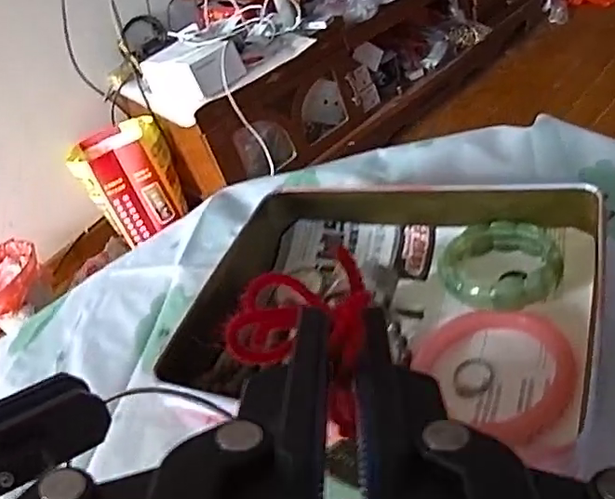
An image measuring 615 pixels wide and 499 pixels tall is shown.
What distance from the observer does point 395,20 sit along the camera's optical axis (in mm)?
1447

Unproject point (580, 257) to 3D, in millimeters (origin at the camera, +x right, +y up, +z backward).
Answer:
(143, -7, -278)

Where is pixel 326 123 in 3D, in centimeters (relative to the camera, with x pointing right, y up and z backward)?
(4.7, 32.3, -143.6)

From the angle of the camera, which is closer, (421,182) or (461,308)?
(461,308)

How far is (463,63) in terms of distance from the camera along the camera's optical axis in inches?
65.00

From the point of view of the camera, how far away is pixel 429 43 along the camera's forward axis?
63.31 inches

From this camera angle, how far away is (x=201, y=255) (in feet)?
1.286

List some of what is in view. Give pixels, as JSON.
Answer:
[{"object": "red cord charm", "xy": [273, 322]}]

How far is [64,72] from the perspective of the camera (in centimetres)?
138.7

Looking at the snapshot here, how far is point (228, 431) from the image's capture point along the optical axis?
82 mm

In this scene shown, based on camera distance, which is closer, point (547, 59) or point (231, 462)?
point (231, 462)

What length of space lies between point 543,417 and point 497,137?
216mm

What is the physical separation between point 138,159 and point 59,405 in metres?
1.284

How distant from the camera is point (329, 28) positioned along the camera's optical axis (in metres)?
1.278

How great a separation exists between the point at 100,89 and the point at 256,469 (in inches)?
61.63

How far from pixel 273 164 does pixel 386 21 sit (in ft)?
1.656

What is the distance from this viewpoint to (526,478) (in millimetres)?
71
